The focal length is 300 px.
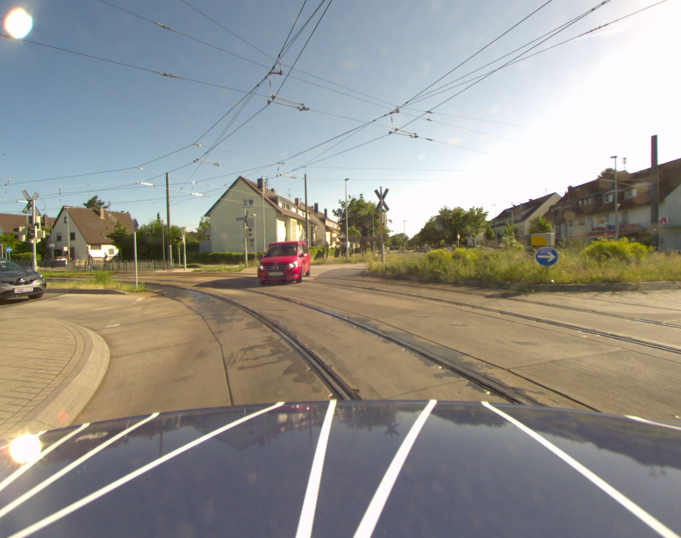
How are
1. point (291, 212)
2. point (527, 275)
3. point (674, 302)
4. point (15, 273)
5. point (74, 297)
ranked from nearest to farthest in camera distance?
point (674, 302)
point (527, 275)
point (15, 273)
point (74, 297)
point (291, 212)

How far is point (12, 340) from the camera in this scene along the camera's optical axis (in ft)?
17.6

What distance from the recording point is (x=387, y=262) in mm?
15525

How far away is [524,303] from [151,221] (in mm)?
44214

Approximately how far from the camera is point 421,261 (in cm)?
1282

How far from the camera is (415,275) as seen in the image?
43.5ft

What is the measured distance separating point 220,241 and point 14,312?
111 ft

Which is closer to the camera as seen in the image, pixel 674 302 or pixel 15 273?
pixel 674 302

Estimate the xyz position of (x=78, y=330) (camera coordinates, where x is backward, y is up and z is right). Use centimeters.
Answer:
(-675, -141, -607)

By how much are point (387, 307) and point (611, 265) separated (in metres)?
7.45

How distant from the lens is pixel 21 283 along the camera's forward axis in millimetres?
9815

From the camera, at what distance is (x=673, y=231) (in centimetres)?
3054

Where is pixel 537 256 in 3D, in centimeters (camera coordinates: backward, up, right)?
(-929, 42, 607)

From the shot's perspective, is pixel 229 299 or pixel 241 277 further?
pixel 241 277

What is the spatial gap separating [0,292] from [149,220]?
34.2 metres

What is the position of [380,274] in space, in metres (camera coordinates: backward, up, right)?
(-14.30, -0.24, 1.91)

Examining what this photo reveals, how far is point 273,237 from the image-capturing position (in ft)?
132

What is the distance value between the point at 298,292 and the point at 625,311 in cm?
896

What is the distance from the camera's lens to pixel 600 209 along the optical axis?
3851 centimetres

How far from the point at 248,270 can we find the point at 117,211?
5349 centimetres

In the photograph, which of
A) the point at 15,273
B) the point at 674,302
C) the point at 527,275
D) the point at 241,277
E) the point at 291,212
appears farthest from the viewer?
the point at 291,212

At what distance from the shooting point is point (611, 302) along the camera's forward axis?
7.40 meters

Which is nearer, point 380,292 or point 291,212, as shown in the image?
point 380,292
